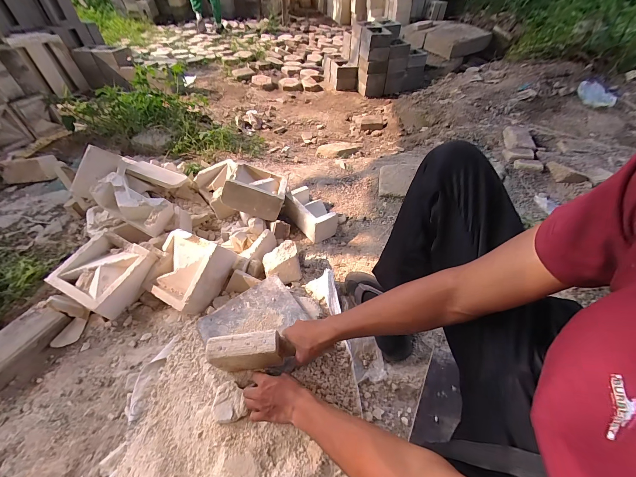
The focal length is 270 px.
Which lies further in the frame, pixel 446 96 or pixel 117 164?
pixel 446 96

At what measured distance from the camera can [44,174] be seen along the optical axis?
4.002 feet

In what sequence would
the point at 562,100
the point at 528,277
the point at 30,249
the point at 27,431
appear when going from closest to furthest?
the point at 528,277 < the point at 27,431 < the point at 30,249 < the point at 562,100

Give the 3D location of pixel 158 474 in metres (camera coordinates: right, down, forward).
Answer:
(-0.296, 0.438, 0.496)

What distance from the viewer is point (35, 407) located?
2.035ft

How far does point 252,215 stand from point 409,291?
2.208ft

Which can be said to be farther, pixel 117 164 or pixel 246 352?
pixel 117 164

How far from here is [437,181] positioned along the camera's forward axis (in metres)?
0.47

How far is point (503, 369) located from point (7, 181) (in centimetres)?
190.4

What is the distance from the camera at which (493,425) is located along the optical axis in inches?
13.00

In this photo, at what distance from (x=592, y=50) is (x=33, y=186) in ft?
11.38

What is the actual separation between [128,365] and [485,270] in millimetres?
812

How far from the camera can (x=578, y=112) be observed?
1599 millimetres

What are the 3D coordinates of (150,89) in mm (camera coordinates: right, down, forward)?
(-980, -872, 1562)

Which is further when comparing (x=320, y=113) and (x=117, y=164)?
(x=320, y=113)

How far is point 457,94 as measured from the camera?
5.888ft

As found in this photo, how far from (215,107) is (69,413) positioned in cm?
211.8

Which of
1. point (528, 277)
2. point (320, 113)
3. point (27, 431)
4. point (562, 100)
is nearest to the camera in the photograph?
point (528, 277)

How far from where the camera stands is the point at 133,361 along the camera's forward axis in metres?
0.68

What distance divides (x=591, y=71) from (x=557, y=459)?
264.9 cm

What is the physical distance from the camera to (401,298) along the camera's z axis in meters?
0.42

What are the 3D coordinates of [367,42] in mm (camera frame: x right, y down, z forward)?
(433, -1720, 2343)

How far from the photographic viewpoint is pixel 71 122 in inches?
59.45
